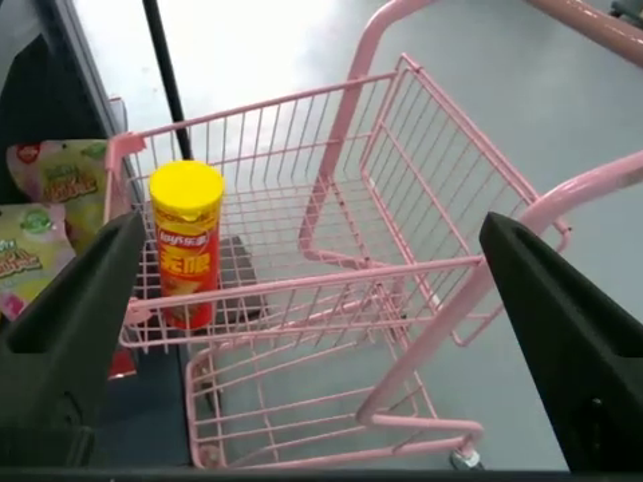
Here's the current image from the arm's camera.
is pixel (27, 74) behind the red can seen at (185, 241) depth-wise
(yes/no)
yes
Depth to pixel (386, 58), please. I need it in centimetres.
225.0 cm or so.
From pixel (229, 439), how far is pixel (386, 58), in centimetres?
I get 193.7 cm.
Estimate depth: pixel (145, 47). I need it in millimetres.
2104 mm or so.
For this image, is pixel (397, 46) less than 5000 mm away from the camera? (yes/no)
yes
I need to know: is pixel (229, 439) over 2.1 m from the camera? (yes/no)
no
